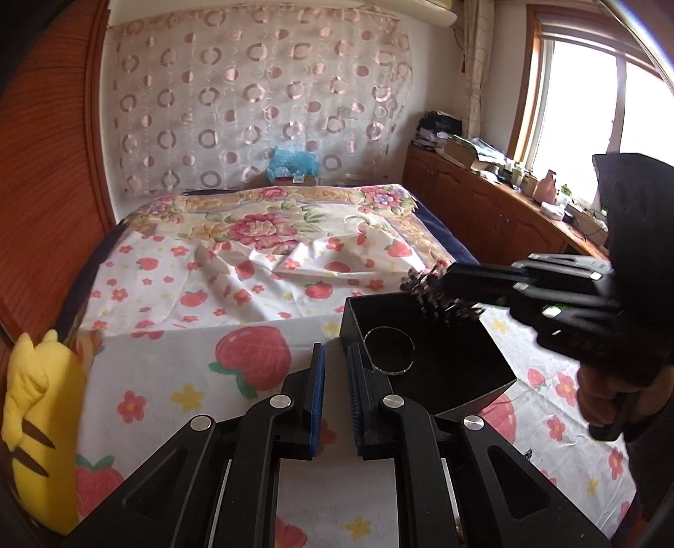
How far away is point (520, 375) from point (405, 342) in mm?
162

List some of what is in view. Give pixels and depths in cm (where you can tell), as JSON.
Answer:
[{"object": "black open box", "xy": [476, 371], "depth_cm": 22.3}, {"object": "floral blanket", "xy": [261, 219], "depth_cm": 101.5}, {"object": "strawberry-print sheet", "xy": [190, 371], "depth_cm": 21.2}, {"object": "dark beaded chain", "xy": [438, 302]}, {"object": "cluttered wooden cabinet", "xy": [485, 202], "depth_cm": 134.5}, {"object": "thin silver bangle", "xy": [390, 350]}]

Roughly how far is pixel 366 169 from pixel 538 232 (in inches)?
54.88

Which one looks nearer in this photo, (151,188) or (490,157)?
(490,157)

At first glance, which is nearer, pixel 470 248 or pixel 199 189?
pixel 470 248

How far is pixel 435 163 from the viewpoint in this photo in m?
1.70

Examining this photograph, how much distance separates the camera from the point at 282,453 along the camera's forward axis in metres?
0.06

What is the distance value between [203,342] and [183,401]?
0.228 feet

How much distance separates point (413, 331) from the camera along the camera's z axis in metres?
0.27

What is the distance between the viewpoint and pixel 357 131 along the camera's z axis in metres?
1.73

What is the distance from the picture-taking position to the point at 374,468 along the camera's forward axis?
0.556 ft

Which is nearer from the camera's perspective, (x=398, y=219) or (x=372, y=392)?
(x=372, y=392)

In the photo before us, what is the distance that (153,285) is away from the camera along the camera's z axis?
0.60 metres

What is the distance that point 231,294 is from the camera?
62.2cm

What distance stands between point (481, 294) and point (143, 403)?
0.934 feet

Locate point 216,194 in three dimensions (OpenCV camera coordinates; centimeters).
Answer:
(-60.0, -46.1, 113.4)

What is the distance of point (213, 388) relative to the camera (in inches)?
8.05

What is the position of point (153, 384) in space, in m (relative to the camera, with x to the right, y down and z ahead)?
(-0.177, 0.094, 0.192)
